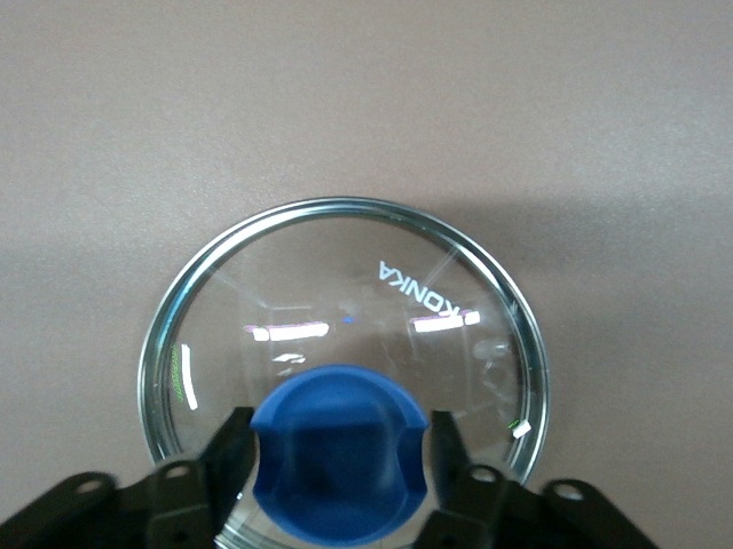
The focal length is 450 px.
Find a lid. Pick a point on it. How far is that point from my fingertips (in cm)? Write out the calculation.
Where the fingertips would meet: at (342, 447), depth: about 16.4 cm
Lid: at (364, 283), depth: about 18.8 cm
Ahead = object depth - fingertip depth = 18.8 - 16.4 = 2.4 cm
Right of the fingertips: about 0.8 cm
Down from the fingertips: about -6.1 cm
Total distance = sqrt(ahead^2 + right^2 + down^2) = sqrt(2.4^2 + 0.8^2 + (-6.1)^2) = 6.6 cm
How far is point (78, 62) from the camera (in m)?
0.175
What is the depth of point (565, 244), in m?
0.188
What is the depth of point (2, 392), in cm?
19.2
